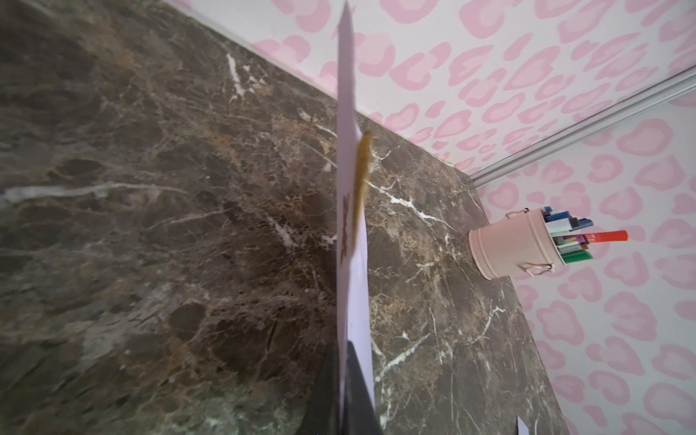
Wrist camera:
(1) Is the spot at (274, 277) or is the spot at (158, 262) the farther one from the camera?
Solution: the spot at (274, 277)
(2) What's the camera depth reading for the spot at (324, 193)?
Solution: 233mm
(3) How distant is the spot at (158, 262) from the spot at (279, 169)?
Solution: 107mm
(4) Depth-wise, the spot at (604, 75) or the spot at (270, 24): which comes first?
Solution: the spot at (270, 24)
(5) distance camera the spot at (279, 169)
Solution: 205mm
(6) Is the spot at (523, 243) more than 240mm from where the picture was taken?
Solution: yes
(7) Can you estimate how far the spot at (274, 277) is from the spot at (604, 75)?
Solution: 638mm
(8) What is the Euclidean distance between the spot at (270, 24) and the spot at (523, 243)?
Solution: 459mm
